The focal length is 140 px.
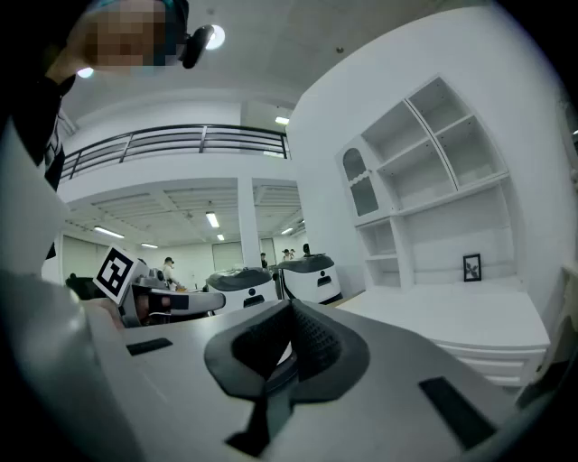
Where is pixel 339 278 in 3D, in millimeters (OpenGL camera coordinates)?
(641, -569, -1652)

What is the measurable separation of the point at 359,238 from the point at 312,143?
1.817 meters

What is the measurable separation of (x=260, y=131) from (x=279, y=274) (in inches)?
127.52

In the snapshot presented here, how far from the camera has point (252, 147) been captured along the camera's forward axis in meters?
2.621

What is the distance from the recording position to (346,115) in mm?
1293

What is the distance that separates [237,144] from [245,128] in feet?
1.773

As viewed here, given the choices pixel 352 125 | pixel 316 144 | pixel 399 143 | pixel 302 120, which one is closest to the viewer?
pixel 399 143

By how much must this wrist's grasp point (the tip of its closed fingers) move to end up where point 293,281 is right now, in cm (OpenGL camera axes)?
(5.3, -40.7, -118.7)

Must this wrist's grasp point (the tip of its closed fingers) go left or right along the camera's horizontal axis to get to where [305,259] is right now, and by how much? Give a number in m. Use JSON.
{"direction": "right", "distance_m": 0.173}

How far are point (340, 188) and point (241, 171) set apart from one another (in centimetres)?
163.9

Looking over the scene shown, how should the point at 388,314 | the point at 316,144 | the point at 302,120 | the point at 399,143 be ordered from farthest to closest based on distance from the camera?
the point at 302,120
the point at 316,144
the point at 399,143
the point at 388,314

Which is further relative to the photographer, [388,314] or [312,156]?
[312,156]

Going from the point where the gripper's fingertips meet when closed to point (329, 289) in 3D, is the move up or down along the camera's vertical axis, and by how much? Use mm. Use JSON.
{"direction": "down", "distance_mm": 512}

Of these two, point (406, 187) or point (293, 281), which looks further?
point (293, 281)

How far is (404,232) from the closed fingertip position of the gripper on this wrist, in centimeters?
114.7

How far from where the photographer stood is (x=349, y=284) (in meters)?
1.501

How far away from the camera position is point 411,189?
32.76 inches

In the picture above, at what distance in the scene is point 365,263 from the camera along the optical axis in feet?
3.334

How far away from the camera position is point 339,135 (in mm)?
1460

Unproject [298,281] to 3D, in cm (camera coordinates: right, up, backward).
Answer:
(8.8, -45.9, -126.6)

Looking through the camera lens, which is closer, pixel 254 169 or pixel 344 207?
pixel 344 207

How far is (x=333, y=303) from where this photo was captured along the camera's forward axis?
3.567 feet

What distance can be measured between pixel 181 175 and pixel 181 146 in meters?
0.963

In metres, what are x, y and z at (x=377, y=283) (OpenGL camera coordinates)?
(0.760, -0.430, -1.027)

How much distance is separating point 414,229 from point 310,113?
8.155ft

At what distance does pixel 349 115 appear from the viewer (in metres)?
1.248

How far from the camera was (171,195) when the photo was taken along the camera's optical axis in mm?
2413
